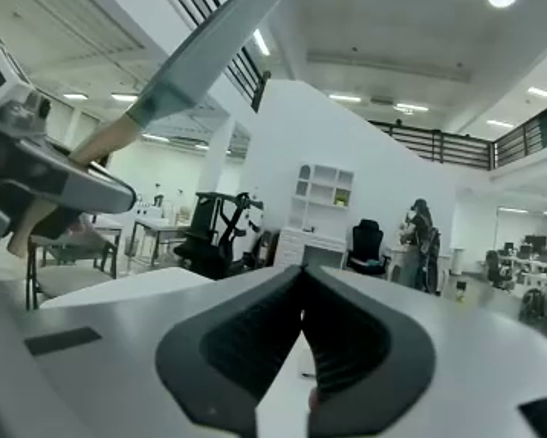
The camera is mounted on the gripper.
Taking 10 m as the threshold, is the surface at (152, 171) beyond it from the camera?
A: No
B: Yes
A

Taking 8 m as the threshold, is the surface at (387, 23) beyond it from the camera?
A: No
B: Yes
A

Taking 9 m as the threshold, is the surface at (500, 186) beyond it from the camera?
A: No
B: Yes
A

Taking 14 m as the threshold, is the surface at (343, 66) beyond it from the camera?
A: No
B: Yes
A

Taking 2 m as the threshold, is the surface at (205, 183) beyond it from the camera?
A: Yes
B: No
A

Taking 7.6 m as the threshold, is the surface at (344, 25) beyond it from the camera?
A: No
B: Yes
A

Estimate the distance between the camera and the surface at (468, 78).
A: 6.48 m
B: 2.86 m
C: 4.31 m
D: 9.75 m
C

